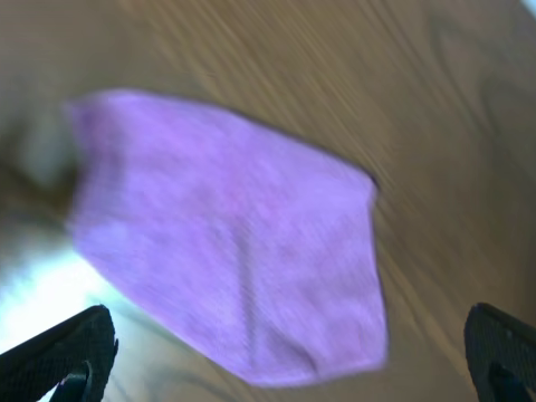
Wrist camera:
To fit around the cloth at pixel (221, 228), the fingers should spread 29.7 centimeters.
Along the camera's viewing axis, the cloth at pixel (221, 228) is 36.6 centimeters out.
